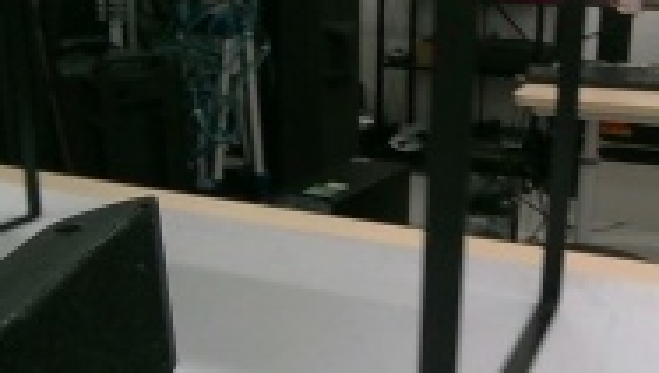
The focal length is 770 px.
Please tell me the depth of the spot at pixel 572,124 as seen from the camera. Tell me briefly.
Maybe 1.2 feet.
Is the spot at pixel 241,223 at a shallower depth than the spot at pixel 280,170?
yes
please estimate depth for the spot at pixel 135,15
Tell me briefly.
Estimated at 8.7 feet.
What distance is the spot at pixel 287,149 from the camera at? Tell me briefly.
Looks like 8.7 feet.
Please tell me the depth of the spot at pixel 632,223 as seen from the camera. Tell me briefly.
5.5 feet, roughly.
